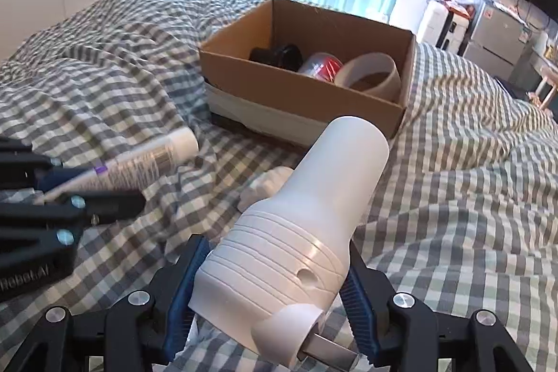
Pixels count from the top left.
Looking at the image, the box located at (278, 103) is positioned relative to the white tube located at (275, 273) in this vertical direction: up.
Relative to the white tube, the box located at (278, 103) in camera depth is farther.
